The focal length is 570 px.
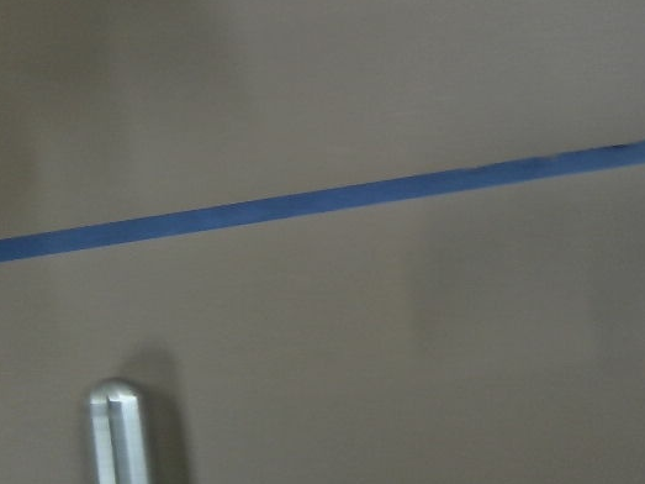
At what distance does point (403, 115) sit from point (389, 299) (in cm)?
8.0

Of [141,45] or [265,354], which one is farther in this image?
[141,45]

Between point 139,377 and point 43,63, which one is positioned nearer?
point 139,377

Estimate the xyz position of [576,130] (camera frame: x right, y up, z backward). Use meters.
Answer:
(0.109, 0.048, -0.244)

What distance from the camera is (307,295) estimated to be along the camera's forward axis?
24.2 centimetres

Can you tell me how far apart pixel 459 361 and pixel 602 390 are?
0.190ft

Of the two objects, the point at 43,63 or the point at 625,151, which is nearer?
the point at 625,151

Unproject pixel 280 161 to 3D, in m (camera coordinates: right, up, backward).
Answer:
(-0.018, 0.035, -0.250)

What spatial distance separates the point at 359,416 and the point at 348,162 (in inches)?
4.21

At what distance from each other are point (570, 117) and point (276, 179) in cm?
12.9

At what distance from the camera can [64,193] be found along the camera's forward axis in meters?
0.25

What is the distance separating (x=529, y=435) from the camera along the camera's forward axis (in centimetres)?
22.9

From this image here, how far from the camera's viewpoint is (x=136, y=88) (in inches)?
10.17

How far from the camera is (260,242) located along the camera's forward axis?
0.808 ft

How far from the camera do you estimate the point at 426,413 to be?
23.3cm

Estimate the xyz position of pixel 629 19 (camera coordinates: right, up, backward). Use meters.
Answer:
(0.134, 0.097, -0.249)

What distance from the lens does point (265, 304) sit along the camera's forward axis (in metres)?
0.24

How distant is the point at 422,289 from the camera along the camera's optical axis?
0.24 meters

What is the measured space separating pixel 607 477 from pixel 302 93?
20.2 centimetres

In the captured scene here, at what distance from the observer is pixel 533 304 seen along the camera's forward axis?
23.6 cm

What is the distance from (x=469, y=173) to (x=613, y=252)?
68 mm
